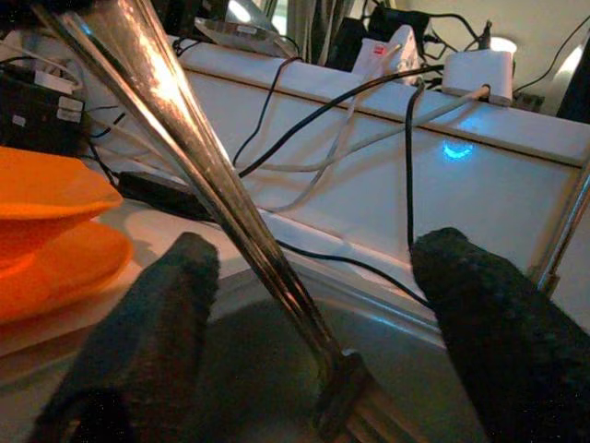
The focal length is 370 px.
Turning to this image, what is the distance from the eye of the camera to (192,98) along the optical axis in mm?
84

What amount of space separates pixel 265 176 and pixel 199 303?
1.410 ft

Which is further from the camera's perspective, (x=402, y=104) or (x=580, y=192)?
(x=402, y=104)

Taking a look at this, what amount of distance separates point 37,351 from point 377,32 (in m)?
0.504

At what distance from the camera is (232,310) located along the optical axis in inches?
11.63

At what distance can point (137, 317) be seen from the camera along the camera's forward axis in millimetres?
65

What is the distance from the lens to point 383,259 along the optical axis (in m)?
0.453

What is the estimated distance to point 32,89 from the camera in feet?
1.771

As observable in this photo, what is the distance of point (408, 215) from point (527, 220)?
5.25 inches

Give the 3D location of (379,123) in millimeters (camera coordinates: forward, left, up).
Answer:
(439, -100, 113)

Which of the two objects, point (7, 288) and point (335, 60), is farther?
point (335, 60)

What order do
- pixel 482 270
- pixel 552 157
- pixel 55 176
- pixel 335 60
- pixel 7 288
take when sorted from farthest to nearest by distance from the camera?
pixel 335 60, pixel 552 157, pixel 55 176, pixel 7 288, pixel 482 270

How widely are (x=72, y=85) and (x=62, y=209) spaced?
0.505 metres

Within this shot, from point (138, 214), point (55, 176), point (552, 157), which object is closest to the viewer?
point (55, 176)

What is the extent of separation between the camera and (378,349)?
0.367 m

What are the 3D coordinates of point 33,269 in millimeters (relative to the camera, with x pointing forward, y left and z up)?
(238, 170, -33)

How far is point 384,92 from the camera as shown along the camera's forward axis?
0.426m

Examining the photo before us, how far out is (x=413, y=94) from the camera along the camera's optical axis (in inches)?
14.83

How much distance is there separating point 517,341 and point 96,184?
304mm

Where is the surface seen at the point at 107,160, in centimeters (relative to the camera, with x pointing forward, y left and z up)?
(60.1, 30.8, 9.5)

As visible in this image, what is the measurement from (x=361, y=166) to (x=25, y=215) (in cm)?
35.4

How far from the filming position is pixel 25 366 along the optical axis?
0.555 feet
